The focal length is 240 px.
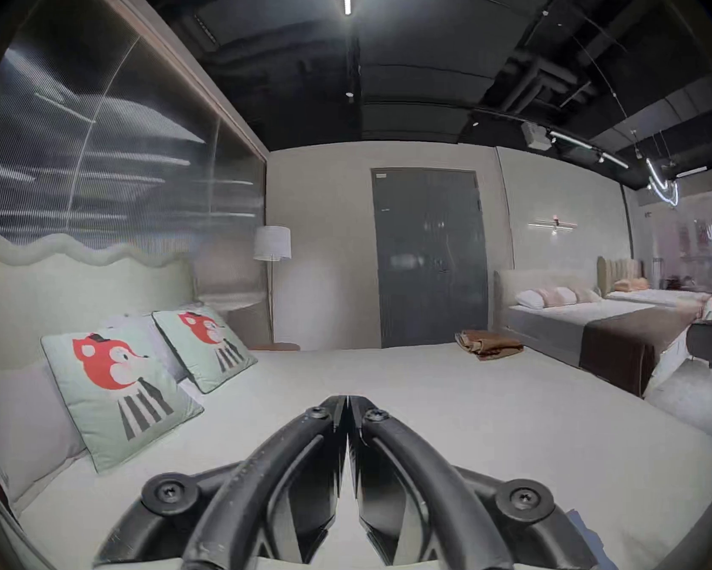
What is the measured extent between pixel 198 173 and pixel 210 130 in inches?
19.27

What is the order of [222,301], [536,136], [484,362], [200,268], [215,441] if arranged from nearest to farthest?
1. [215,441]
2. [484,362]
3. [200,268]
4. [222,301]
5. [536,136]

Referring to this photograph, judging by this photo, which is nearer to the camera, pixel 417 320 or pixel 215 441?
pixel 215 441

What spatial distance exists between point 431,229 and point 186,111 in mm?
2896

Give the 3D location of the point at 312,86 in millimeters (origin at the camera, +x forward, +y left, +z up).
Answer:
(2693, 610, 2871)

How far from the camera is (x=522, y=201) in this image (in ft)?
9.481

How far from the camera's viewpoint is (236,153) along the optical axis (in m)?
2.140

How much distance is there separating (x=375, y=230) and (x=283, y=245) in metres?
1.215

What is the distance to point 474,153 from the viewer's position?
2901 mm

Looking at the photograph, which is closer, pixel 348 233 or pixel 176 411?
pixel 176 411

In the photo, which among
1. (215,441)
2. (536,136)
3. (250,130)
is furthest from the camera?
(536,136)

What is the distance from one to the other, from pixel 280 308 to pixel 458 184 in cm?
285.7

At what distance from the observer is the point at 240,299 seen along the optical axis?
2176 millimetres

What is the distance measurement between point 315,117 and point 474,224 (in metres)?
2.674

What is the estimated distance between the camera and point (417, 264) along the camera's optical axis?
2952mm

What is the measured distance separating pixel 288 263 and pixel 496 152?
11.227 feet

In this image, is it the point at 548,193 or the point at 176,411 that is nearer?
the point at 176,411

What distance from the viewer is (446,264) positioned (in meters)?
2.948

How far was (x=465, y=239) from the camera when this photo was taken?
2.938 meters

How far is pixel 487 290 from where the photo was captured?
2948 millimetres

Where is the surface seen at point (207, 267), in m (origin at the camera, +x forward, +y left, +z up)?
(1.665, 1.161, 0.147)

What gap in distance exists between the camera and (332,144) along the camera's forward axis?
2942 mm

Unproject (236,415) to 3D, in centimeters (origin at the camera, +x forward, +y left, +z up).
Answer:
(61.1, 36.8, -39.7)
